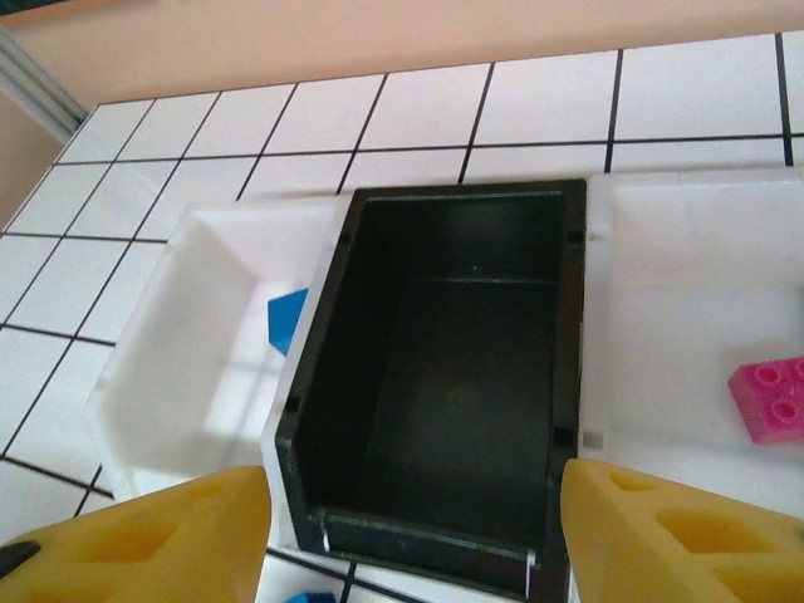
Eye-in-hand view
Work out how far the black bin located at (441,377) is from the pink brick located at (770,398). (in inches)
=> ~6.1 in.
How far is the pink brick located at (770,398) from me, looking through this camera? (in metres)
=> ~0.215 m.
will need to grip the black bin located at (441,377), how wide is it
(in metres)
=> ~0.120 m.
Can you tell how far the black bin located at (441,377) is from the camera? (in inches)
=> ~11.2 in.
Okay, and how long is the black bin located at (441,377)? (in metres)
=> ~0.181 m.
